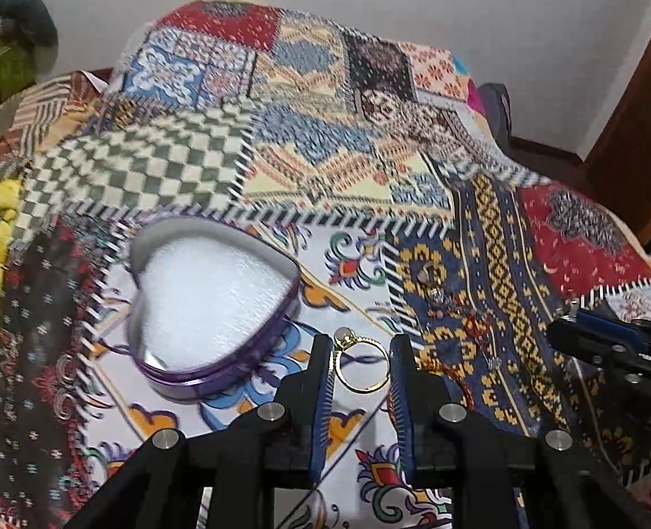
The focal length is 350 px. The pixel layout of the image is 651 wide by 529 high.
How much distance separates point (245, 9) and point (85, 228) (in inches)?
24.61

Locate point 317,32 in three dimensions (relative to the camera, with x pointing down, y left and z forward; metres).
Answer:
(-0.490, 0.030, 0.623)

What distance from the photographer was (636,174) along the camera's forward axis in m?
1.26

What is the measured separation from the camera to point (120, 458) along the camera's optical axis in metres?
0.14

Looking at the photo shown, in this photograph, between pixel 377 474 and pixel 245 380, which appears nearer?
pixel 377 474

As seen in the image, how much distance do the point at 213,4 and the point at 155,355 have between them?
734 mm

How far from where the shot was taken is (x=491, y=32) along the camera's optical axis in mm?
1215

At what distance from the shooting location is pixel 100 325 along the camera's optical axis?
7.00 inches

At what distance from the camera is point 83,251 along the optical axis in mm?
207

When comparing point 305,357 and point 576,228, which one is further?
point 576,228

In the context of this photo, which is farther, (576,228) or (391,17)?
(391,17)

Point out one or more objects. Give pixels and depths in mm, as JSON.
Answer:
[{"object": "open purple heart-shaped tin", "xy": [209, 302], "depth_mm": 181}]

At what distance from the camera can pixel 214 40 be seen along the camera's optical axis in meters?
0.52

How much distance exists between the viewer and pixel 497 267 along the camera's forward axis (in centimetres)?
27.2

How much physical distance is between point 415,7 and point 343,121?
1.22 meters

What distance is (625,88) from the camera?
4.179 ft

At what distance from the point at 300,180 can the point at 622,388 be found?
24.9 centimetres

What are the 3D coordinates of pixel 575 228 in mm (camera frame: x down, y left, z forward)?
(-36, -251, 285)
